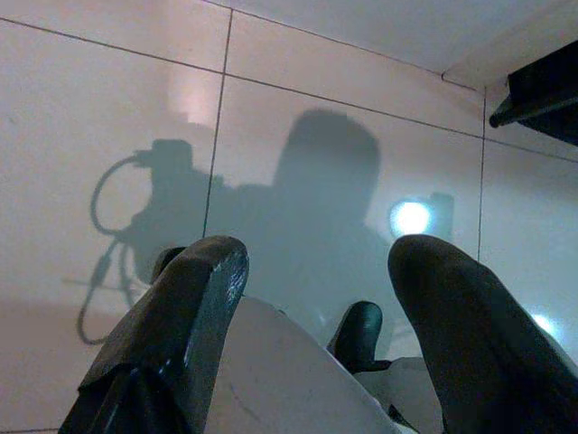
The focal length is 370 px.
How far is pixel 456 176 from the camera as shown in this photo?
0.716m

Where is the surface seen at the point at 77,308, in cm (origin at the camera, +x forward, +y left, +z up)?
(52.0, 31.1, -13.4)

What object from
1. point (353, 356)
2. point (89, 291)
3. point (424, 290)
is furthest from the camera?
point (353, 356)

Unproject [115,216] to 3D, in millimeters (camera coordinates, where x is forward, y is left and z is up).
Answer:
(535, 263, -2)

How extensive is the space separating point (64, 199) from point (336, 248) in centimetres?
42.5

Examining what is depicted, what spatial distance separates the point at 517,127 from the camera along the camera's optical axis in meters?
0.766

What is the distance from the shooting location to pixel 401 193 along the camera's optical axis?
67.9cm

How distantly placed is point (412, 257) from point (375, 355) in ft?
2.034

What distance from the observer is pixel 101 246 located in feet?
1.741

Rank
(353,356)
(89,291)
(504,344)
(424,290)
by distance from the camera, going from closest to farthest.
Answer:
(504,344) < (424,290) < (89,291) < (353,356)

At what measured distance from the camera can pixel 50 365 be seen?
51.4cm

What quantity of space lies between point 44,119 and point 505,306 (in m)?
0.606

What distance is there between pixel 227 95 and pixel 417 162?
1.205 ft

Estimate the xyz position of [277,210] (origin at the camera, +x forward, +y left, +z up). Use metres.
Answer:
(0.610, 0.027, 0.008)

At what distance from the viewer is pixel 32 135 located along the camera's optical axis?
50.4 centimetres

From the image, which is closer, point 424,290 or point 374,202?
point 424,290

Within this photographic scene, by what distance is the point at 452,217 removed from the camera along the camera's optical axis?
28.10 inches

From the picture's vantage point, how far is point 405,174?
2.237 ft

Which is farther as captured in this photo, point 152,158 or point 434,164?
point 434,164

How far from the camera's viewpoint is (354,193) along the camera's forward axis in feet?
2.135

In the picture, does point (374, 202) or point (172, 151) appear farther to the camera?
point (374, 202)

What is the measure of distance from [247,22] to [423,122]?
362 millimetres

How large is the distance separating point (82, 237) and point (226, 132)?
10.36 inches
